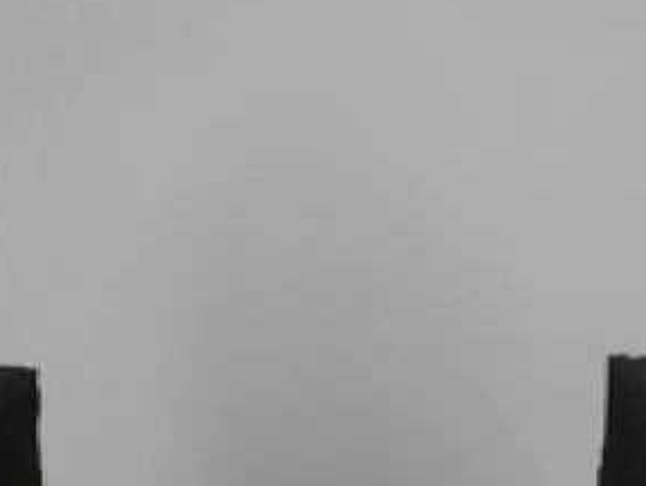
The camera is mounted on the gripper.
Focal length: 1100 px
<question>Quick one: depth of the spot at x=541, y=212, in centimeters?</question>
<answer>Roughly 44.9 cm.</answer>
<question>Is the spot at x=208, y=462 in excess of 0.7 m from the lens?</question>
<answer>No</answer>
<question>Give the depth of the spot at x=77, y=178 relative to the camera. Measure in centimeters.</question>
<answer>The camera is 44.0 cm from the spot at x=77, y=178.</answer>
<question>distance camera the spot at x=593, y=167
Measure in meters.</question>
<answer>The depth is 0.464 m.</answer>
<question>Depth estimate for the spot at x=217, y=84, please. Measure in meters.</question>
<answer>About 0.474 m.</answer>
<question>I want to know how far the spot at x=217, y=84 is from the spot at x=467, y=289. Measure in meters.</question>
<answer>Around 0.142 m.</answer>
